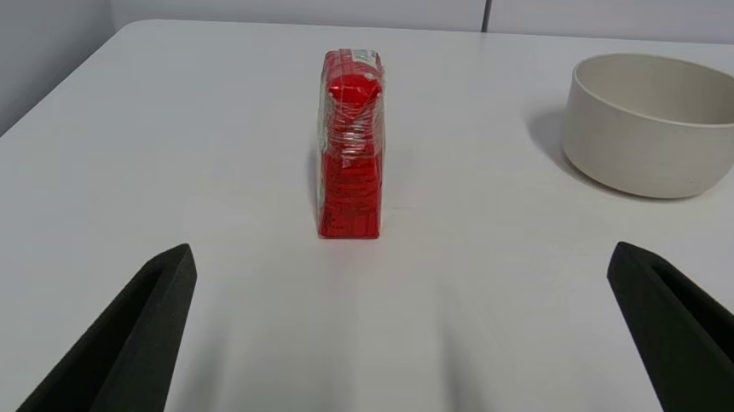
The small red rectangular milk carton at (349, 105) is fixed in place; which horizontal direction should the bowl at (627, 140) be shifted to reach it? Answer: left
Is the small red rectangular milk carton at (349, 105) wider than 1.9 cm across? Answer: yes
